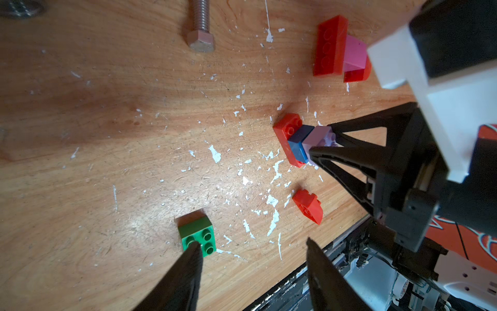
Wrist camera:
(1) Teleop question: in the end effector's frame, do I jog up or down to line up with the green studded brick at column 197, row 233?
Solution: down
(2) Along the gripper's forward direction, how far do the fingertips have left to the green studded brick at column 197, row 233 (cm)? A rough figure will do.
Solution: 6 centimeters
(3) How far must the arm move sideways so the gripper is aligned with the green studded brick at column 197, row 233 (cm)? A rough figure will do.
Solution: left: 5 centimeters
